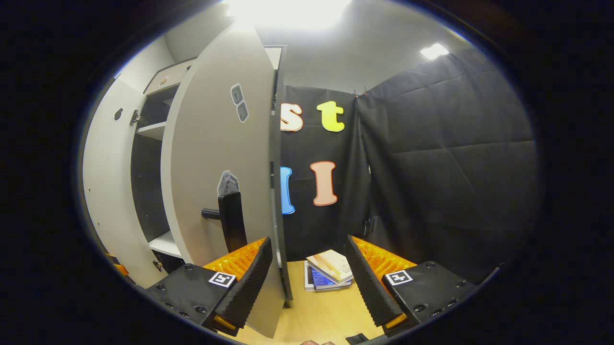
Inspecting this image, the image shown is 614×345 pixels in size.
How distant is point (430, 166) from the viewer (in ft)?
1.695

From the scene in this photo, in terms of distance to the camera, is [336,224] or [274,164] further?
[336,224]

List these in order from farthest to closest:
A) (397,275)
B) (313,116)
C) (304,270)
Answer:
(313,116) > (304,270) > (397,275)

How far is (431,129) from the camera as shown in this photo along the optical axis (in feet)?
1.606

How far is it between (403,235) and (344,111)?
0.993 meters

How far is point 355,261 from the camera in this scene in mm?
106

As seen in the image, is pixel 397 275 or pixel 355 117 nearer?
pixel 397 275

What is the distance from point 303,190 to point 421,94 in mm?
894

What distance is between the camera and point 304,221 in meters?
0.885

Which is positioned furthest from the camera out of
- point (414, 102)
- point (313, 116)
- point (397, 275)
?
point (313, 116)

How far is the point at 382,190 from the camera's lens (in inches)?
33.45

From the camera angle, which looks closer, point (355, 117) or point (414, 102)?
point (414, 102)

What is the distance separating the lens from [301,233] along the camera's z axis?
2.860 feet

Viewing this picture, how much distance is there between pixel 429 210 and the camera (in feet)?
1.708

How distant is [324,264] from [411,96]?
1062 millimetres

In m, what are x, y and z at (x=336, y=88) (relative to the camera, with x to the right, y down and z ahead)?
(0.216, -0.758, 0.985)

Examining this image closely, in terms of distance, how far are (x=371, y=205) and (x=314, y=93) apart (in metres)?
0.964

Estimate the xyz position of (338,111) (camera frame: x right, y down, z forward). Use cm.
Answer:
(21.5, -51.6, 97.6)

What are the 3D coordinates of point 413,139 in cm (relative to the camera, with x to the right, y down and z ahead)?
(50.7, -19.9, 59.6)

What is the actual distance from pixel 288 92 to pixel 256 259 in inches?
40.74

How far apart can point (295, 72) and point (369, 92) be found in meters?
0.572

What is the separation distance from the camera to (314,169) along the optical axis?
0.913 metres

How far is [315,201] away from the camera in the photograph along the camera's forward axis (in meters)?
0.914
